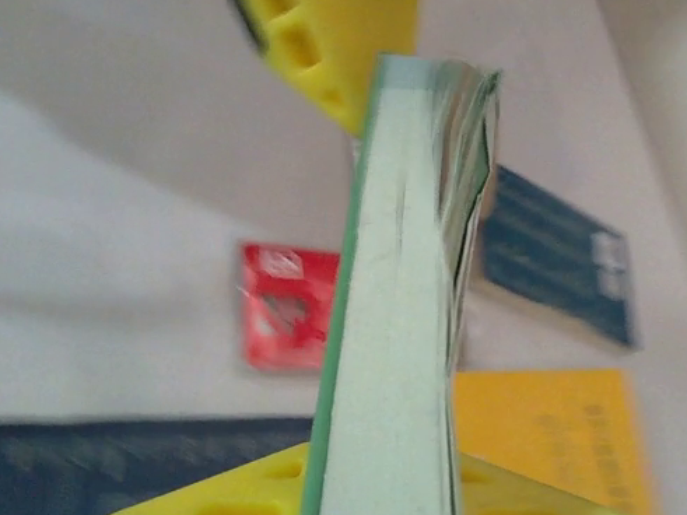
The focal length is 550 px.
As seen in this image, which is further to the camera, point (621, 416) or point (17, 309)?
point (621, 416)

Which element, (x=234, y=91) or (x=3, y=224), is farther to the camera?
(x=234, y=91)

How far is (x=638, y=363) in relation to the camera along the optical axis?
48.8 centimetres

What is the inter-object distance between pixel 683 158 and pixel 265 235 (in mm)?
549

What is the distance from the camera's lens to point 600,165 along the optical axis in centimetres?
57.8

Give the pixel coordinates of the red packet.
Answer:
[291, 304]

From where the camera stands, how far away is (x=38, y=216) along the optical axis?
0.944ft

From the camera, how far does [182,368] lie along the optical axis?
0.962 ft

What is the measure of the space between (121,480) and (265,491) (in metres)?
0.212

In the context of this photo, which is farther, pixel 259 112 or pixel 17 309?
pixel 259 112

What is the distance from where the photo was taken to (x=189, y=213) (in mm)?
329

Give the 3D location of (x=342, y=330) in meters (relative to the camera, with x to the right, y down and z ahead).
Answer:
(0.000, 0.008, 0.063)

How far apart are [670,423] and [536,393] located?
0.191 m

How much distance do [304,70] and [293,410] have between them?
224 millimetres

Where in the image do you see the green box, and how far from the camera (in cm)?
[393, 357], 6.0 cm

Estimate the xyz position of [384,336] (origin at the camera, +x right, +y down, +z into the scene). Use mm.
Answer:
(5, 9, 62)

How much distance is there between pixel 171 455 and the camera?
0.860 ft

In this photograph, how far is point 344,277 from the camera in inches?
2.68

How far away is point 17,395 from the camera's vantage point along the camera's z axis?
0.254m
